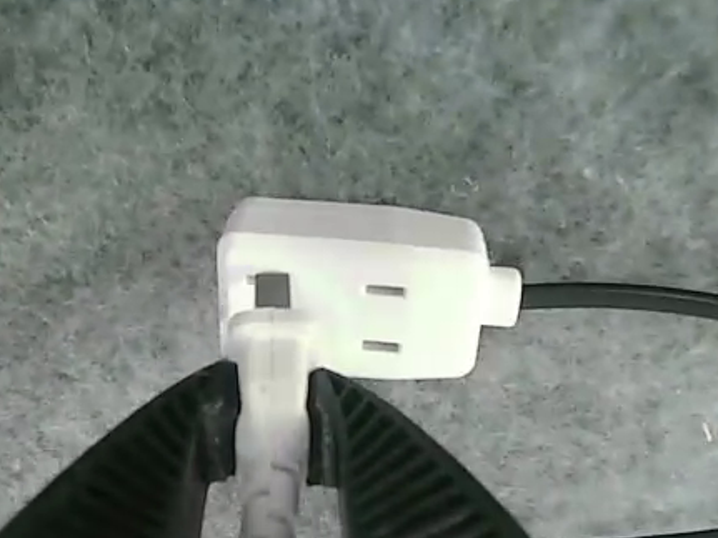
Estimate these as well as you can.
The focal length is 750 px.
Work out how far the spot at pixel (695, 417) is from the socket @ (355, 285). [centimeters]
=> 8.4 centimeters
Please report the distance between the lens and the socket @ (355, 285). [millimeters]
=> 139 millimeters
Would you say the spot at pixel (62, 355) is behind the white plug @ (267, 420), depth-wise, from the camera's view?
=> yes
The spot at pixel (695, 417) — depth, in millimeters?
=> 168 millimeters
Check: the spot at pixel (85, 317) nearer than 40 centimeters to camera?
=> yes
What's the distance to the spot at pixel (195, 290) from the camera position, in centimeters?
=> 15.7 centimeters
